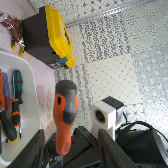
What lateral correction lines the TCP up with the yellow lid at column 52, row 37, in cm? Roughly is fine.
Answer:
My estimate is 7 centimeters left.
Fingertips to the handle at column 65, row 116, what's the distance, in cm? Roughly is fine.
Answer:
2 centimeters from the fingertips.
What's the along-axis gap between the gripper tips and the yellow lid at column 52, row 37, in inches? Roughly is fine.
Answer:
The yellow lid at column 52, row 37: 13 inches.
